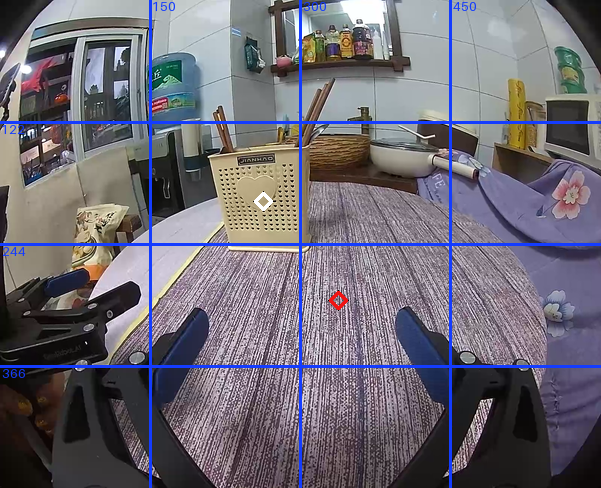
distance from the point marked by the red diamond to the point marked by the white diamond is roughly 16.8 cm
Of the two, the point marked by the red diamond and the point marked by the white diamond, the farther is the point marked by the white diamond.
